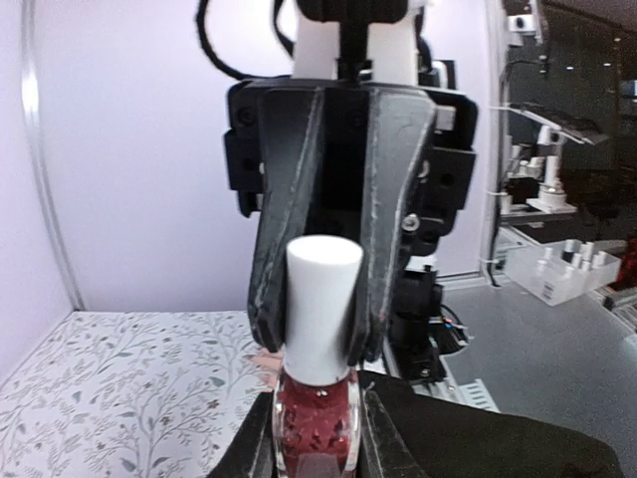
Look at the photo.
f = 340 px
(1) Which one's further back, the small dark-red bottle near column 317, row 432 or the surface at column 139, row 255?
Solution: I'd go with the surface at column 139, row 255.
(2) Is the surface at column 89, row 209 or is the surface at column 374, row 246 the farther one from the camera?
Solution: It would be the surface at column 89, row 209.
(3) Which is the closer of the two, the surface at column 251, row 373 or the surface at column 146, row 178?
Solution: That's the surface at column 251, row 373.
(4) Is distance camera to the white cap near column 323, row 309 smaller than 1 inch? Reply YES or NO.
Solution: NO
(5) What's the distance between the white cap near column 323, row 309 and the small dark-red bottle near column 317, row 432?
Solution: Somewhere around 1.2 inches.
